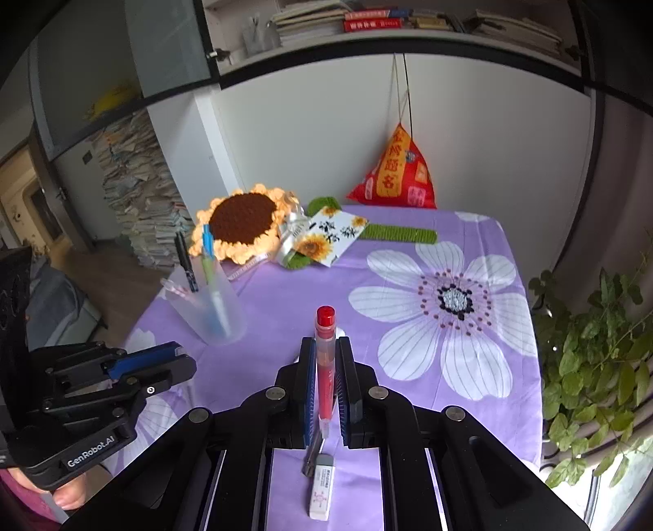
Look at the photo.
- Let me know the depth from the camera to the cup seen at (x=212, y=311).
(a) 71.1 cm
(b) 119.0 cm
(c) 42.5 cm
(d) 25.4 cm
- d
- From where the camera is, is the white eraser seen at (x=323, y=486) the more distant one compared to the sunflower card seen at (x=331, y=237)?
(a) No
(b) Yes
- a
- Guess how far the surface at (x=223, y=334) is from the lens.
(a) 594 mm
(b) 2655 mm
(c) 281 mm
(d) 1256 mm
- c
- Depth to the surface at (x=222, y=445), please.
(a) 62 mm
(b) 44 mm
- a
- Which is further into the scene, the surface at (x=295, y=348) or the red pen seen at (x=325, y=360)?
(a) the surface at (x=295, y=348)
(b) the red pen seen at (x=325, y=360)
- a
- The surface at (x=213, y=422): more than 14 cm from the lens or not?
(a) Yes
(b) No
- b
